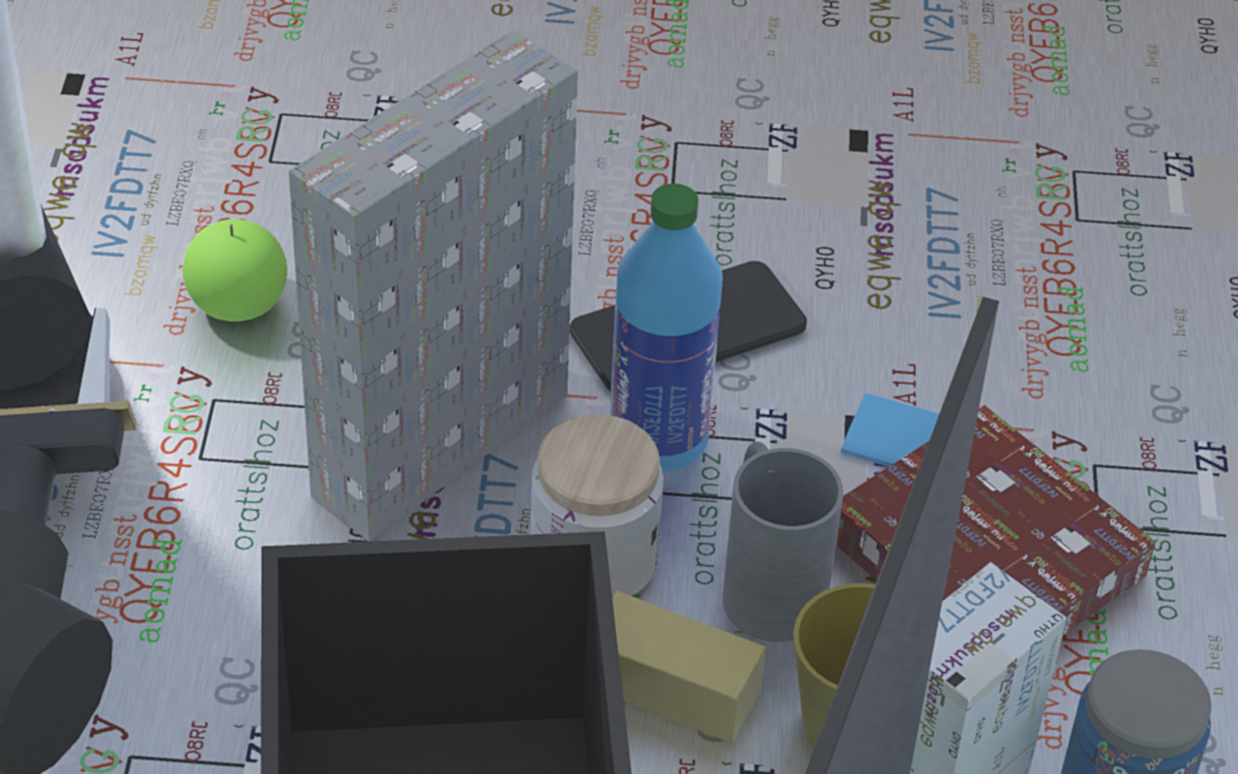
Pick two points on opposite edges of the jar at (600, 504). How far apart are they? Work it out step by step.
Real span ≈ 8.2 cm
Endpoints: (531, 500), (660, 509)
Apparent span = sqrt((660 - 531)^2 + (509 - 500)^2) = 129 px
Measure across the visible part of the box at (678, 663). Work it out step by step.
Real span ≈ 6.2 cm
Endpoints: (660, 714), (695, 620)
Apparent span = sqrt((695 - 660)^2 + (714 - 620)^2) = 100 px
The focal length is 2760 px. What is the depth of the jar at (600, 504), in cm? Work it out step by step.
Depth = focal length * real span / apparent span = 2760 * 8.2 / 129 = 175.4 cm
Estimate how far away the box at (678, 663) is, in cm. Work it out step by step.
Depth = focal length * real span / apparent span = 2760 * 6.2 / 100 = 171.1 cm
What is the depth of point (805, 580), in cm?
174.1
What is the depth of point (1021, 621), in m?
1.590
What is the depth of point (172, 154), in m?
2.086
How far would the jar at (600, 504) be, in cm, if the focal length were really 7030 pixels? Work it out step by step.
Depth = focal length * real span / apparent span = 7030 * 8.2 / 129 = 446.9 cm
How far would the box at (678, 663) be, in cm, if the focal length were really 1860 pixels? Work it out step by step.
Depth = focal length * real span / apparent span = 1860 * 6.2 / 100 = 115.3 cm
